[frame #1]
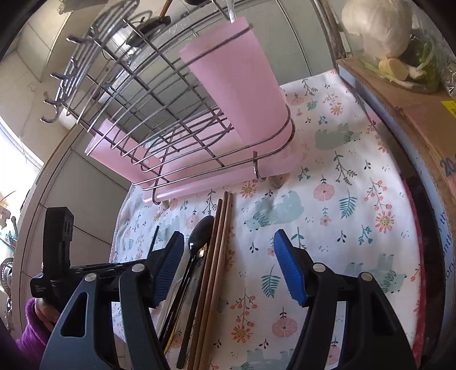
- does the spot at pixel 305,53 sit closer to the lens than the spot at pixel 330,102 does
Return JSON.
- {"answer": false}
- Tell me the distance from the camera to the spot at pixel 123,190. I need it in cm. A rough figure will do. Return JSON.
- {"answer_cm": 95}
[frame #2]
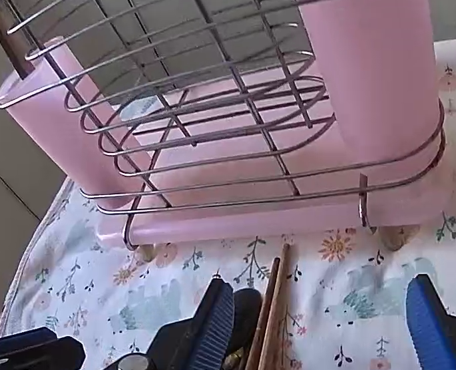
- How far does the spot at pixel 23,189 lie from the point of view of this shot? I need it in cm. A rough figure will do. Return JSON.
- {"answer_cm": 104}
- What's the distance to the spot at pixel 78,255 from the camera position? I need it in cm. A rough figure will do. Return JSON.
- {"answer_cm": 36}
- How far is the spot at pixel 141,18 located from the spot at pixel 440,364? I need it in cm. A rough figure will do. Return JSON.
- {"answer_cm": 102}
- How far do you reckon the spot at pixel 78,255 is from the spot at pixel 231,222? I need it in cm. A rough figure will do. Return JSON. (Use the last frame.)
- {"answer_cm": 18}
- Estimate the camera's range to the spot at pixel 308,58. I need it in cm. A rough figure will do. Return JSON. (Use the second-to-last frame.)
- {"answer_cm": 58}
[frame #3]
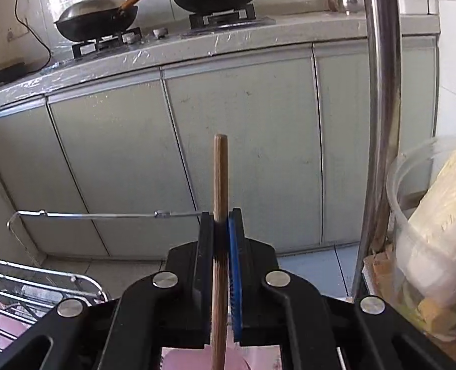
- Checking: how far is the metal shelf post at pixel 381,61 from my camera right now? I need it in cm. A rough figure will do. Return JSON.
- {"answer_cm": 27}
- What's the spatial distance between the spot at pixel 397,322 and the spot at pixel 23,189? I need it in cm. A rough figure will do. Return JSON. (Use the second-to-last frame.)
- {"answer_cm": 107}
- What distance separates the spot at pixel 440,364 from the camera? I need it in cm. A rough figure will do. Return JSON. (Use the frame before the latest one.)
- {"answer_cm": 8}
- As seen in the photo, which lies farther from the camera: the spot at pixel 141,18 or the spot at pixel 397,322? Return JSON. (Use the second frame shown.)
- {"answer": "spot at pixel 141,18"}
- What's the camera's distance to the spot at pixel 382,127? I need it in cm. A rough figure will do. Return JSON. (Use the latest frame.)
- {"answer_cm": 31}
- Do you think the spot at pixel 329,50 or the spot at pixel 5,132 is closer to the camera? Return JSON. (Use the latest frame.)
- {"answer": "spot at pixel 329,50"}
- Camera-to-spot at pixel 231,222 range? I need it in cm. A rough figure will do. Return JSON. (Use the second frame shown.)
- {"answer_cm": 26}
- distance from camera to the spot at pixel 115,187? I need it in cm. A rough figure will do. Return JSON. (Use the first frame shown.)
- {"answer_cm": 90}
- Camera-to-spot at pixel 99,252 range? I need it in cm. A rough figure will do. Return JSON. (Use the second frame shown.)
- {"answer_cm": 35}
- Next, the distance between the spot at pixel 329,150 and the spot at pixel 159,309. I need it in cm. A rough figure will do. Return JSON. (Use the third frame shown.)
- {"answer_cm": 83}
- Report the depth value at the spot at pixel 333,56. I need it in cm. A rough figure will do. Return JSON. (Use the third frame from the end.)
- {"answer_cm": 24}
